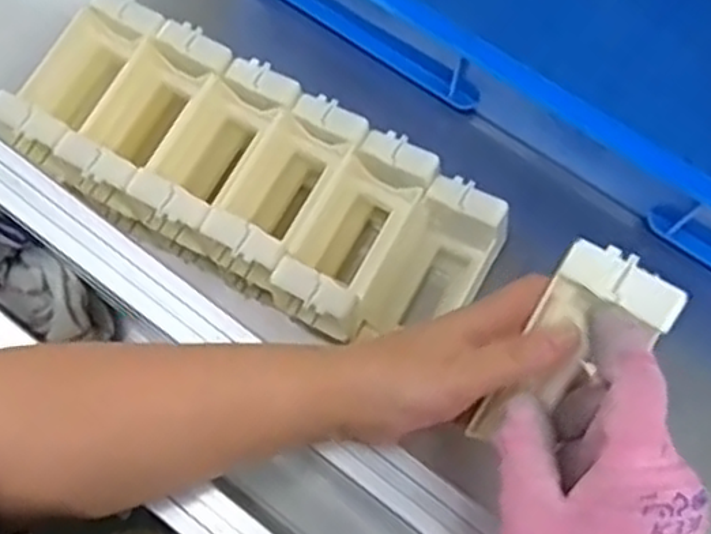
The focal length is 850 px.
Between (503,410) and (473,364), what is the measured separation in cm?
2.2

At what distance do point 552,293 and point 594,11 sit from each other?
365 mm

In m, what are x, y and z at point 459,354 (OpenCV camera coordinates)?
(0.043, 0.037, 0.356)

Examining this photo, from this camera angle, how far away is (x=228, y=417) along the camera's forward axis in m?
0.362

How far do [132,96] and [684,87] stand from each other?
410mm

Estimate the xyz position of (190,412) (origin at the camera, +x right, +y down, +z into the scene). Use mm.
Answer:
(-70, 62, 357)

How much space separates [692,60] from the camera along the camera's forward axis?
66.5 centimetres

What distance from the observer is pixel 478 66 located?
0.629 m

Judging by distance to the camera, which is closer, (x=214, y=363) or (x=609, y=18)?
(x=214, y=363)

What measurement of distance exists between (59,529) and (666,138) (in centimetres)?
50.2

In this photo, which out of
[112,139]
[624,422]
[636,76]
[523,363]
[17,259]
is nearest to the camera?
[624,422]

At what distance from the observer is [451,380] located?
1.168ft

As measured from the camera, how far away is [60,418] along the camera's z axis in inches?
13.48

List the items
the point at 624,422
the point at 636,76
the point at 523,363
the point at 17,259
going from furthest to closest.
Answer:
1. the point at 636,76
2. the point at 17,259
3. the point at 523,363
4. the point at 624,422

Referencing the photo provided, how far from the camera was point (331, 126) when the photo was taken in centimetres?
54.5

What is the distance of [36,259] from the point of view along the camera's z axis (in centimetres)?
49.7

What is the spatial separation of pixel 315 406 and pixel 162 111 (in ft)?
0.971

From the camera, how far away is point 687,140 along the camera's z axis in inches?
25.32

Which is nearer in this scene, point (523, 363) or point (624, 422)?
point (624, 422)

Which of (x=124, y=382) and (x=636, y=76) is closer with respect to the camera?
(x=124, y=382)

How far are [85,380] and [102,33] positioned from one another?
297mm

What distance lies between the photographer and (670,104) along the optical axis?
65.3 centimetres

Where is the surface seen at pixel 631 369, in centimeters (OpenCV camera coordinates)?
(10.3, 3.9, 32.0)
